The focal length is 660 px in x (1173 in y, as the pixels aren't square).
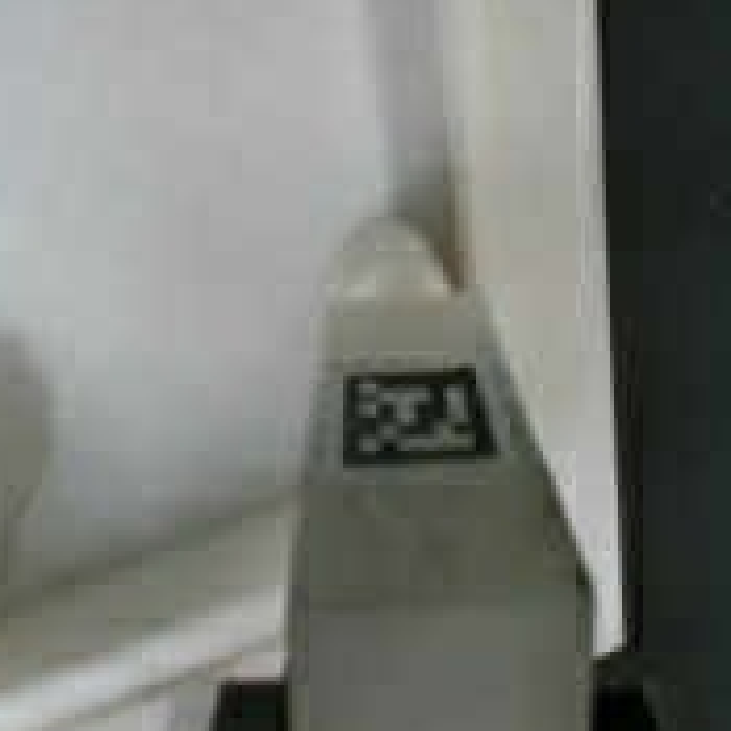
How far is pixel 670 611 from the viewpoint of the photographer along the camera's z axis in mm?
183

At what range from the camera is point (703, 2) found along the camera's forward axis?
15.5cm

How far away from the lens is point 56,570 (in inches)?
6.73

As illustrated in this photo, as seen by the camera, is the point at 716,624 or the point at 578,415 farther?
the point at 716,624

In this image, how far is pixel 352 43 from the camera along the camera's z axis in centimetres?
15.0

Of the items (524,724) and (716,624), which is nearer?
(524,724)

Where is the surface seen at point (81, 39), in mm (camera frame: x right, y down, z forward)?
(-62, -40, 148)

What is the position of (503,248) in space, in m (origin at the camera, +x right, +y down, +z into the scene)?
(0.028, -0.013, 0.134)

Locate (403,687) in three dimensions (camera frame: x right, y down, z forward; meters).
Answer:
(0.004, 0.018, 0.064)

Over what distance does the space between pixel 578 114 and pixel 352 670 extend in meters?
0.090

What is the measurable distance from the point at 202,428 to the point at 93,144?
45 millimetres

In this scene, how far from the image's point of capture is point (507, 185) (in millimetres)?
131

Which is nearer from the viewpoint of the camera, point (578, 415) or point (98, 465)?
point (578, 415)

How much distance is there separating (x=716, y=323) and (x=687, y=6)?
4.6 centimetres

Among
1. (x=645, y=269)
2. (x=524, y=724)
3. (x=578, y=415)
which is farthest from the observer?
(x=645, y=269)

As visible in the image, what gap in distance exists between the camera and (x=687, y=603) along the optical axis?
183 millimetres

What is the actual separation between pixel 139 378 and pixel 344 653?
113 mm

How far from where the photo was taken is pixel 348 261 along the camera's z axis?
151 millimetres

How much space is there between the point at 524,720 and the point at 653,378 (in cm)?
12.2

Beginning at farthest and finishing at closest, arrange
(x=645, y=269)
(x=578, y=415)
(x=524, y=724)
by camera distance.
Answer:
(x=645, y=269) → (x=578, y=415) → (x=524, y=724)

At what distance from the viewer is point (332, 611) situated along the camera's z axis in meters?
0.063

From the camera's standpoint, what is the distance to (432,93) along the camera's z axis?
15.3 cm
